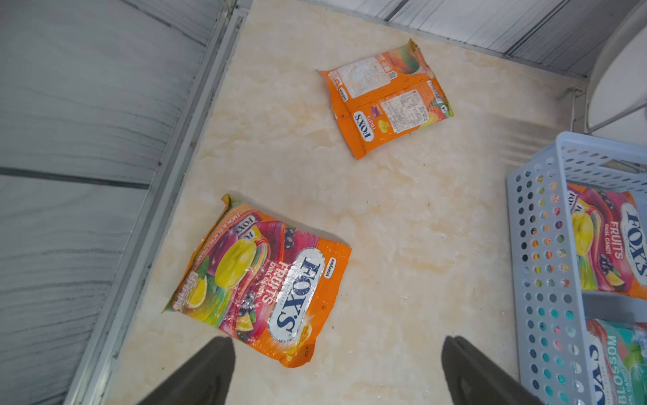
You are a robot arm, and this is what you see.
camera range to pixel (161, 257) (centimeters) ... 25.9
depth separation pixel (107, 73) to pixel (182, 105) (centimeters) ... 10.0
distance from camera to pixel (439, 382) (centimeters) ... 25.7
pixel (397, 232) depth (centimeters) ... 29.4
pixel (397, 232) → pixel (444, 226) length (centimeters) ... 6.6
